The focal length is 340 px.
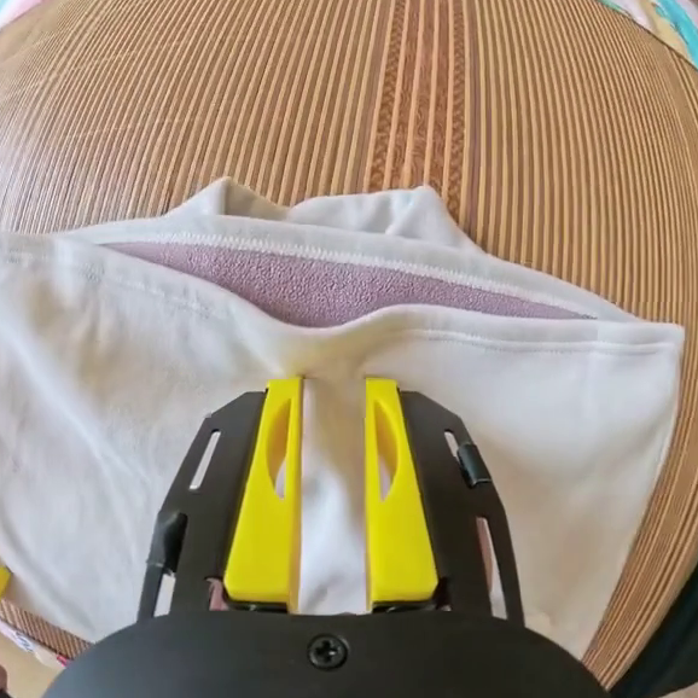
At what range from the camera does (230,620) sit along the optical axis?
4.2 cm

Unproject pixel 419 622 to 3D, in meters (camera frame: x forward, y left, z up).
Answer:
(0.043, -0.013, -0.044)

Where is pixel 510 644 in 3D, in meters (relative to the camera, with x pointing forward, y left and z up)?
(0.039, -0.029, -0.048)

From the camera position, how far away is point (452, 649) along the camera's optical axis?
0.039 metres

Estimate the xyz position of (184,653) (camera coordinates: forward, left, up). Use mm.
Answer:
(35, 26, -48)

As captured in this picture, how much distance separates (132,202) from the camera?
5.34 inches

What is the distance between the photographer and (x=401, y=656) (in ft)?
0.125

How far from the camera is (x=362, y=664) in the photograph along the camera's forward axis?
1.46 inches

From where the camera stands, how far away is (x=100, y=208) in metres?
0.135

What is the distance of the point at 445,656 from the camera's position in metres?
0.038

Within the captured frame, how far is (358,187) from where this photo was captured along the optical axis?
135mm

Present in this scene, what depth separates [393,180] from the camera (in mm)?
135
